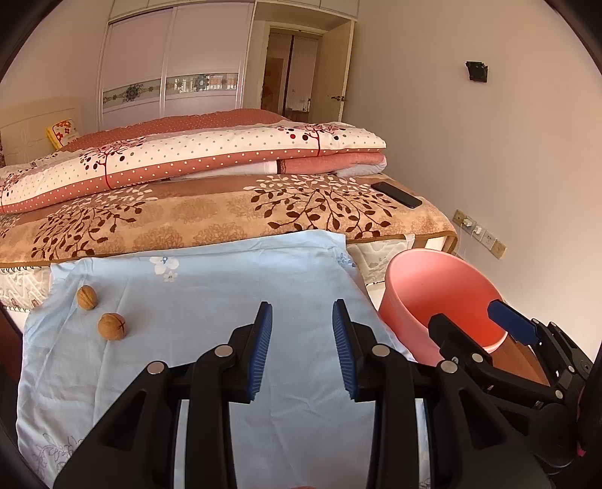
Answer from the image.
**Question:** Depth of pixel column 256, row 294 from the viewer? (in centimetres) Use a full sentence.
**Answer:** Looking through the camera, pixel column 256, row 294 is about 30.0 cm away.

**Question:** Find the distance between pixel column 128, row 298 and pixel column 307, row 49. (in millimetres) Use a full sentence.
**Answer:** The actual distance between pixel column 128, row 298 and pixel column 307, row 49 is close to 3863 mm.

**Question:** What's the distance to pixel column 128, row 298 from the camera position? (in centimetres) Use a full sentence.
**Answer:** The camera sees pixel column 128, row 298 at a depth of 25.0 cm.

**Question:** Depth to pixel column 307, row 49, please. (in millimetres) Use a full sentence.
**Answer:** The estimated depth of pixel column 307, row 49 from the camera is 2548 mm.

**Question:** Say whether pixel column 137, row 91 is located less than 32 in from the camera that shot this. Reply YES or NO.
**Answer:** NO

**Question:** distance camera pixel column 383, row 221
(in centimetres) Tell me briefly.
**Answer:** The depth of pixel column 383, row 221 is 51.9 cm.

